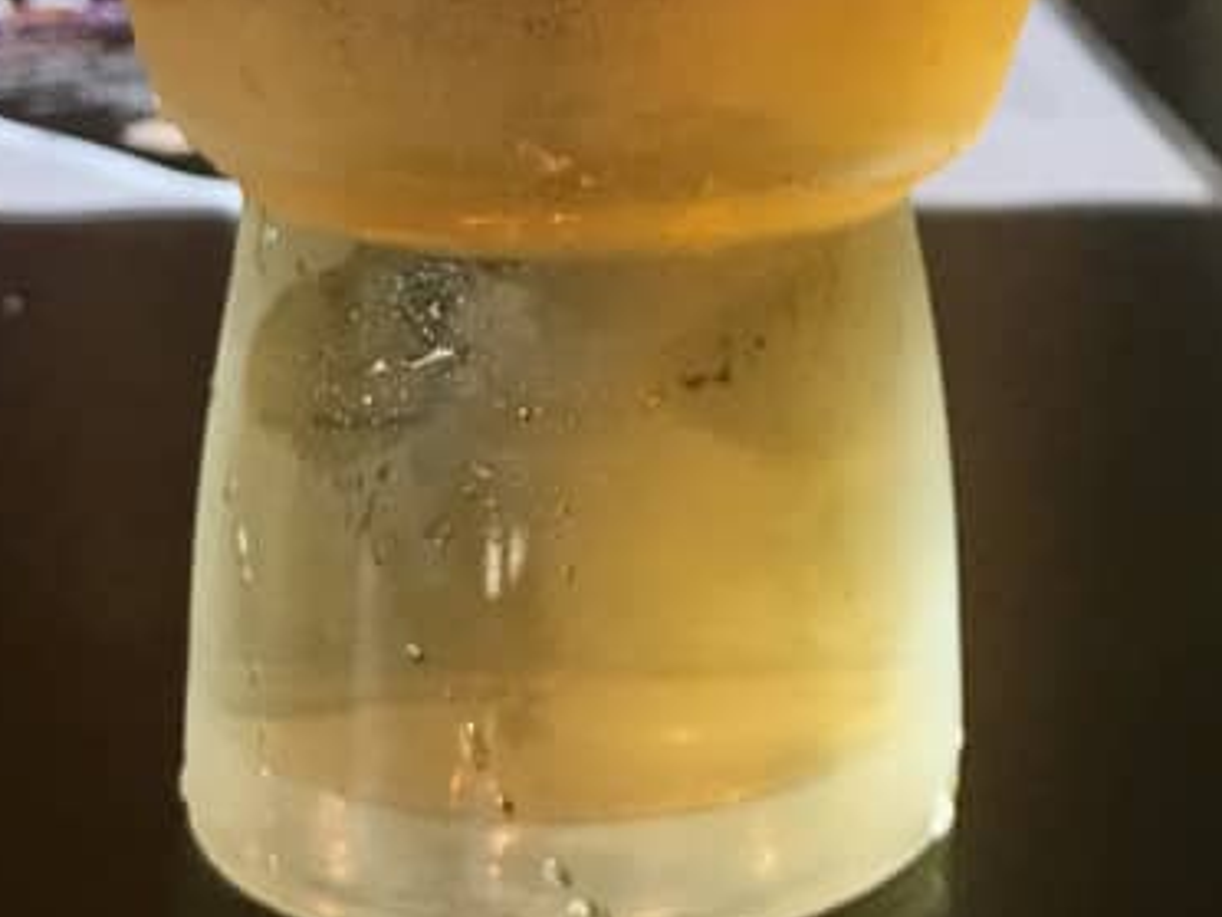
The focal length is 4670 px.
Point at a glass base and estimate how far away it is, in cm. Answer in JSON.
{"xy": [569, 589], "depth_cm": 32.8}
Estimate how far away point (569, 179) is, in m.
0.331
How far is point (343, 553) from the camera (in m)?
0.331
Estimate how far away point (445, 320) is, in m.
0.335
